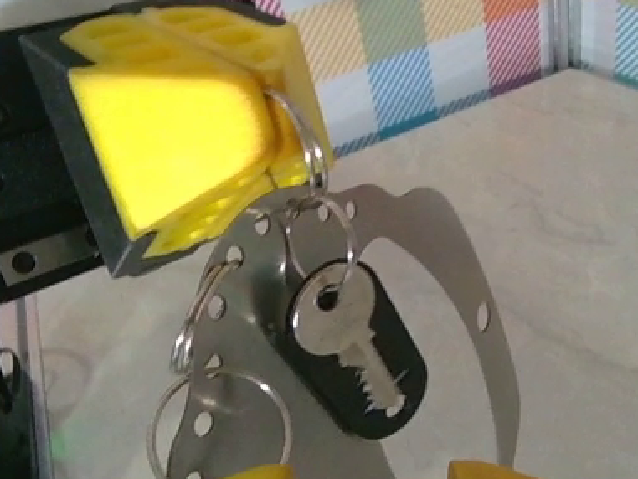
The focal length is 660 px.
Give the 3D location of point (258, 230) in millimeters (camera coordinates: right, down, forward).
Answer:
(-14, -2, 159)

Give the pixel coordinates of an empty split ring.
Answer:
(287, 434)

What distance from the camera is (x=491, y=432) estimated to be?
412 millimetres

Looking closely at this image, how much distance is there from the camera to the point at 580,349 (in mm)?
452

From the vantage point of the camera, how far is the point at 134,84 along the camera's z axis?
0.120m

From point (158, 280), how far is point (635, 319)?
42.7cm

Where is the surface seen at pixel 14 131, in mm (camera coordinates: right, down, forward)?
(-75, -27, 167)

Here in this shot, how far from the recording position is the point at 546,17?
87.5cm

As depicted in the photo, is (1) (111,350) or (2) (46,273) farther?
(1) (111,350)

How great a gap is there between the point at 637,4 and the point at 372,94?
0.335 metres

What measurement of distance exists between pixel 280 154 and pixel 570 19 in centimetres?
87.3

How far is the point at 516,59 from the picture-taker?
0.893 meters

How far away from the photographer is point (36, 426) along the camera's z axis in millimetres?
505

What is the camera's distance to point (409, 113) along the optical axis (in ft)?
2.833

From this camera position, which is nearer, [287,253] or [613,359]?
[287,253]

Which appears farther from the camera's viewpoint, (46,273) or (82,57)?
(46,273)

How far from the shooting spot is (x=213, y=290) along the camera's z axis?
16.2 centimetres

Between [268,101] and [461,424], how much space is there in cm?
35.4
